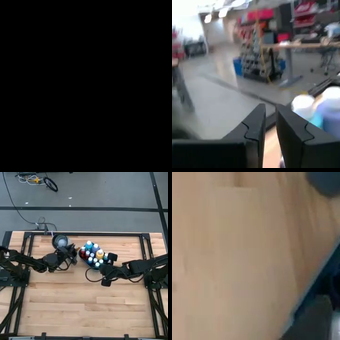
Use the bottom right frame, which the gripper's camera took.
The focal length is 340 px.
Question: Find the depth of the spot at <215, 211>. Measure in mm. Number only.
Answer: 310

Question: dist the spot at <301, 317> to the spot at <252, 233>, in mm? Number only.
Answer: 226

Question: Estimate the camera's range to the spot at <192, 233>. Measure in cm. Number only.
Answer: 29.7

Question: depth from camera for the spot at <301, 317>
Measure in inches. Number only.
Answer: 3.4

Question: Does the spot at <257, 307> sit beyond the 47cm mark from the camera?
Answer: No

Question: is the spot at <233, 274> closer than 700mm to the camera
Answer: Yes

